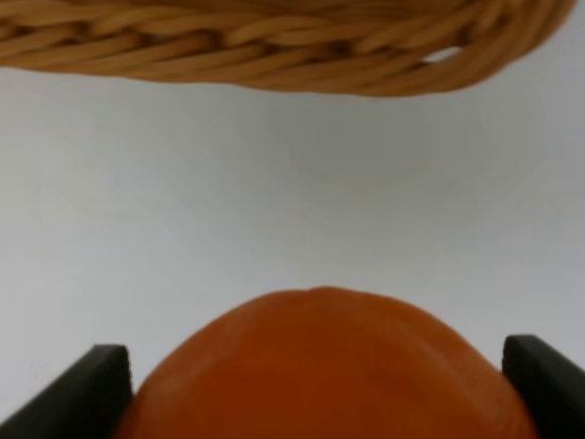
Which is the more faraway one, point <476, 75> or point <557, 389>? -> point <476, 75>
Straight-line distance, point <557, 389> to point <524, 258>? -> approximately 12.9 centimetres
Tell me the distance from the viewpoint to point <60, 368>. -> approximately 24.3 centimetres
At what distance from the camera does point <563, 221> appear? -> approximately 21.4 centimetres
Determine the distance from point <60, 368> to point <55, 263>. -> approximately 4.2 centimetres
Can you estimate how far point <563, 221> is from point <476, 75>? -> approximately 8.4 centimetres
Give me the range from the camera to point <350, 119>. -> approximately 21.2 centimetres
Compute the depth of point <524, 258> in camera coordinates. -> approximately 21.8 centimetres
